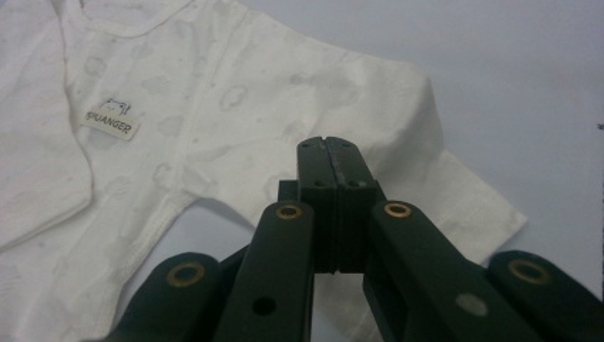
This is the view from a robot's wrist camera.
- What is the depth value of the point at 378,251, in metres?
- Approximately 0.072 m.
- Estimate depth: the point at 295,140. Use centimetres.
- About 15.5 cm from the camera.
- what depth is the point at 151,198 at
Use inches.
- The camera is 6.1 in from the point at 151,198.
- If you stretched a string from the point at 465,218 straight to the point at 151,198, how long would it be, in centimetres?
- Around 14.6 cm, point to point.
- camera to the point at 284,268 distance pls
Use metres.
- It's roughly 0.058 m from the lens.
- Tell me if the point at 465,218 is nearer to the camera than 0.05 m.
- no
